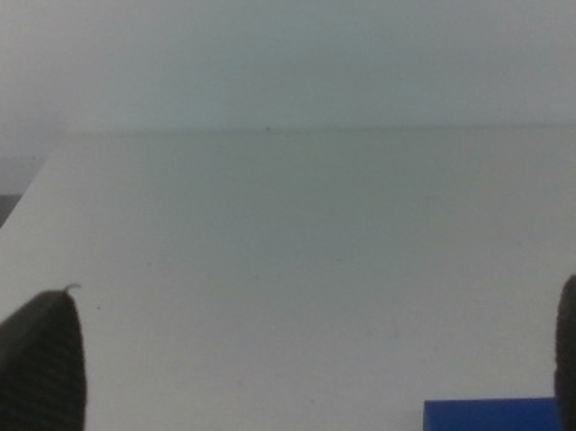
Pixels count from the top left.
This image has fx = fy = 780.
Is the tool tip closer to the white slab located at [318, 272] or the blue block? Answer in a sentence. Of the white slab located at [318, 272] and the blue block, the one with less distance to the fingertips is the blue block.
